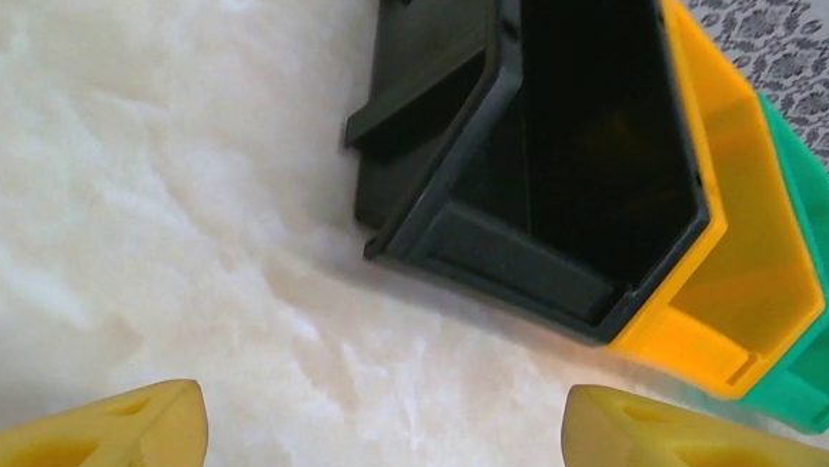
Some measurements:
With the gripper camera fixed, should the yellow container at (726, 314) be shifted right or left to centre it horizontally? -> left
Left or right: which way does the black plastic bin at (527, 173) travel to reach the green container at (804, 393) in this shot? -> right
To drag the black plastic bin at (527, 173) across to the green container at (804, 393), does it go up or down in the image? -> down
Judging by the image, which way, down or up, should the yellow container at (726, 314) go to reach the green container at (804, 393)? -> down
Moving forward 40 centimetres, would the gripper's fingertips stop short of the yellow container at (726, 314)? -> no
